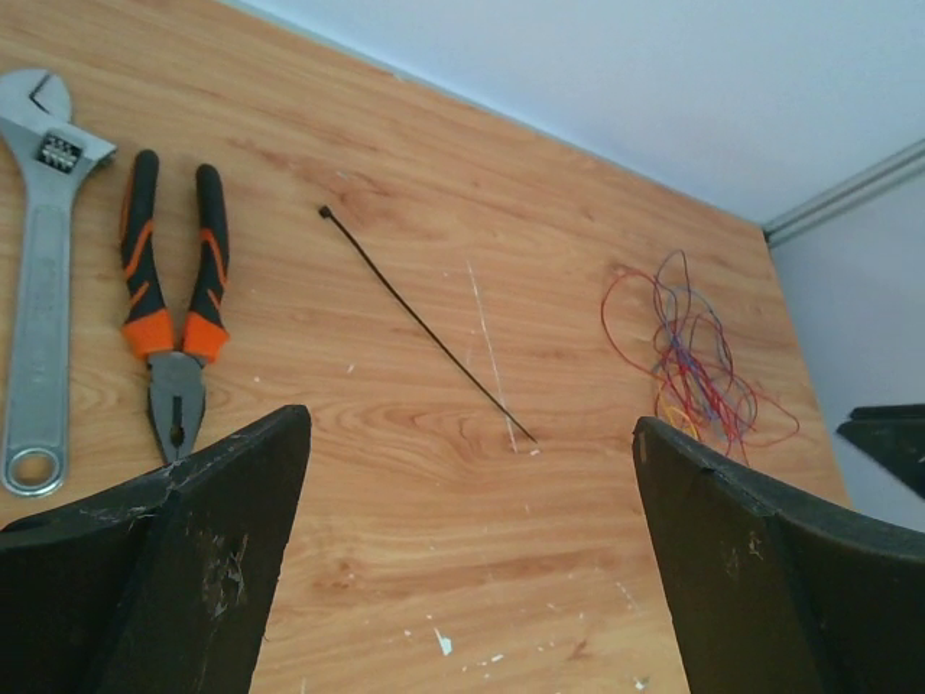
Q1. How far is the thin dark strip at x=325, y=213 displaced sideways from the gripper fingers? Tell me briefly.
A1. 11.4 cm left, more or less.

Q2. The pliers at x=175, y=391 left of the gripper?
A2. Yes

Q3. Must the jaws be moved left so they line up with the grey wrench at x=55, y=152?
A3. Yes

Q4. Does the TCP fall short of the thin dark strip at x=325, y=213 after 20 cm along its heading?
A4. Yes

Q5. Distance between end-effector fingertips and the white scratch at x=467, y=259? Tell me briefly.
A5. 35.6 cm.

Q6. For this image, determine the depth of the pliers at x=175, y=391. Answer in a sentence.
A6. It's 31.1 cm away.

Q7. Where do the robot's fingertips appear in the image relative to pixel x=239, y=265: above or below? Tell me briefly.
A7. The robot's fingertips appear below pixel x=239, y=265 in the image.

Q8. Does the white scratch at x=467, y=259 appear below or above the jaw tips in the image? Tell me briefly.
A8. In the image, the white scratch at x=467, y=259 is above the jaw tips.

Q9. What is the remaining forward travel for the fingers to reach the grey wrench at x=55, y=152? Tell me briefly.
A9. Around 20.7 cm to go.

